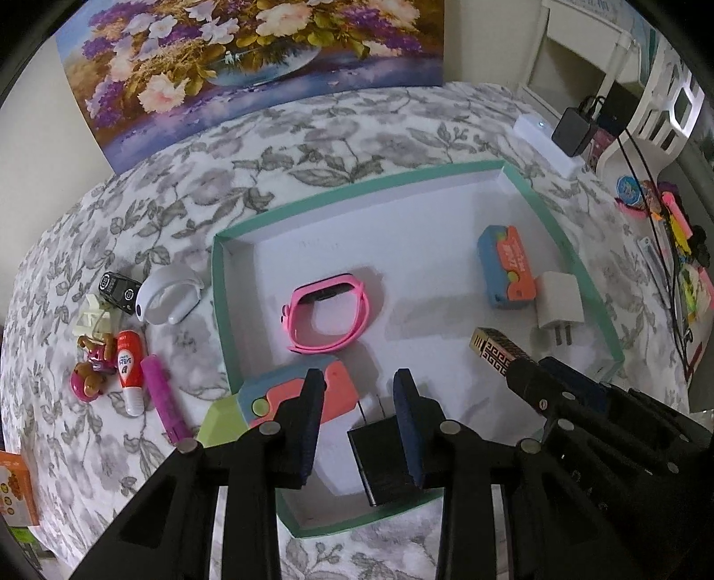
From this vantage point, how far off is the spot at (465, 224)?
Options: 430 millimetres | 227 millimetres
227 millimetres
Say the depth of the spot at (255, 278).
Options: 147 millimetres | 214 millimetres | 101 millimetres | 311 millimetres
214 millimetres
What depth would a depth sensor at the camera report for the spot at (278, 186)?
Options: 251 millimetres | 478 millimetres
251 millimetres
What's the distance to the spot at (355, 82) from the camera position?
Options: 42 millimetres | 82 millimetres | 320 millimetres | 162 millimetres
320 millimetres
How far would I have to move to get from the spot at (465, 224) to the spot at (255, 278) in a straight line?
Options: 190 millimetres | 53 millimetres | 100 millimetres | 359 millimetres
190 millimetres
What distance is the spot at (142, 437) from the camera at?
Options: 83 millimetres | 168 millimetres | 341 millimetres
168 millimetres
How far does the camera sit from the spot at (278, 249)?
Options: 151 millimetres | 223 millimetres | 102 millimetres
223 millimetres
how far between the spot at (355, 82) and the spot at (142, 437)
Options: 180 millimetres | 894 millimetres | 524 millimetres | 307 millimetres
524 millimetres
